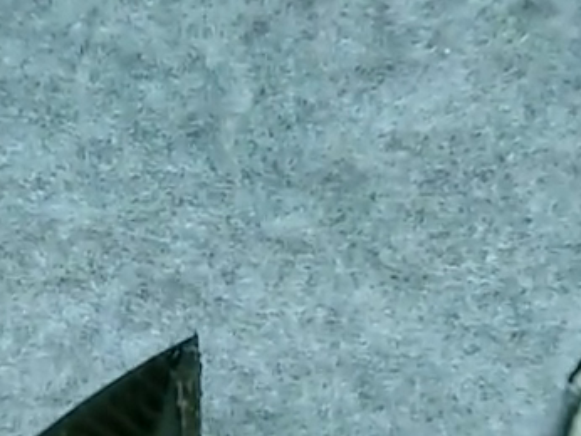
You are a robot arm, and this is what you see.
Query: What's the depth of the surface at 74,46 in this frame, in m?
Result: 0.14 m
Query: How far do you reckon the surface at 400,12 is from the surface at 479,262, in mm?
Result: 53 mm
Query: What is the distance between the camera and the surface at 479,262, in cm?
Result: 16 cm
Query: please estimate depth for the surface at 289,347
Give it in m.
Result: 0.16 m
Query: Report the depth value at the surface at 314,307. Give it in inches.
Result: 6 in
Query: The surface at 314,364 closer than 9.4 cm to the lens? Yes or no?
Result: no
